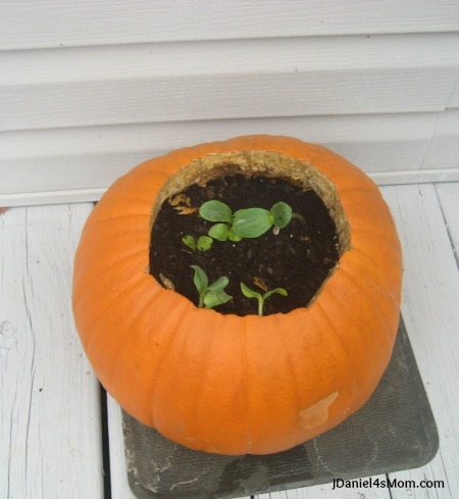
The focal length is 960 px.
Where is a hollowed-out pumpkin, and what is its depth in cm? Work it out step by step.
Position in the image: (233, 350)
Edges: (77, 319), (398, 301)
Size in the image = √((398 - 77)² + (319 - 301)²) = 322 px
Actual size ≈ 29.0 cm
Depth = focal length × actual size / size in the image = 960 × 29.0 / 322 = 86.5 cm
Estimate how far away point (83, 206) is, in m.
1.161
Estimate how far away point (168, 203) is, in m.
0.936
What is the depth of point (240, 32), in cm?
96.9
